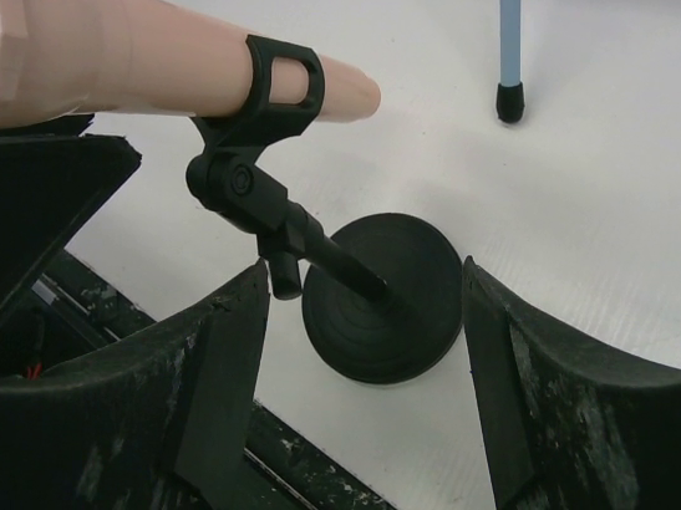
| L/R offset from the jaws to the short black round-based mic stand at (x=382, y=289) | right by 6 millimeters |
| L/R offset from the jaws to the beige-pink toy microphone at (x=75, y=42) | left by 62 millimeters |
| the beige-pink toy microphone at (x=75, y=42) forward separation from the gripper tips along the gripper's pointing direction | 17 millimeters |
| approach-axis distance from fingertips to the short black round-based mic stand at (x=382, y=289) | 84 millimeters |
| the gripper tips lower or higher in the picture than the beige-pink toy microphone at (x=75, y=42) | lower |
